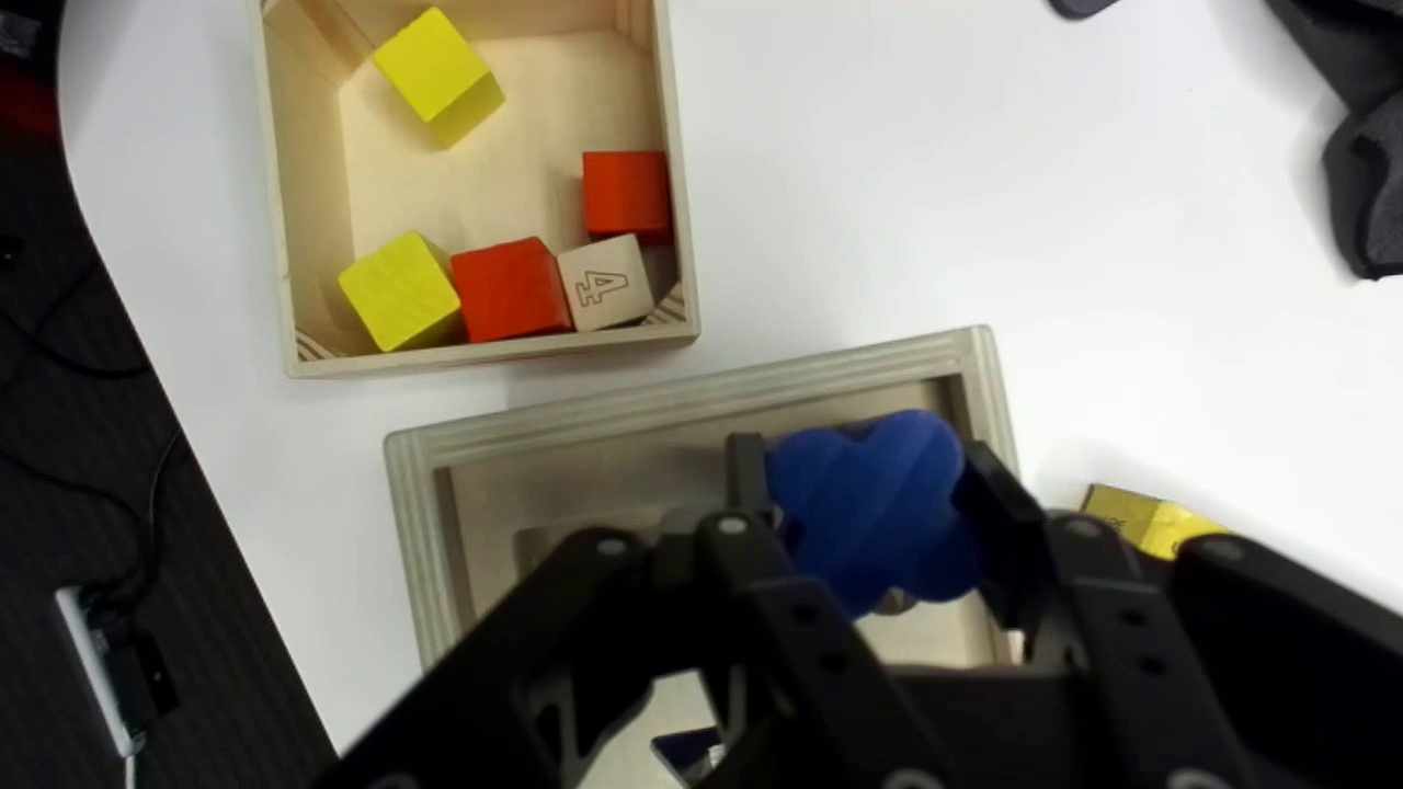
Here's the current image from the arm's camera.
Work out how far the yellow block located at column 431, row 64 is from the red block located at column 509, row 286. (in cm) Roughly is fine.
9cm
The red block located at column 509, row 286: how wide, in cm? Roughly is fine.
3cm
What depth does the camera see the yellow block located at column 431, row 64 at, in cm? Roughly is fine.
28cm
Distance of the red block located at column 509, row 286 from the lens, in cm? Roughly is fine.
25cm
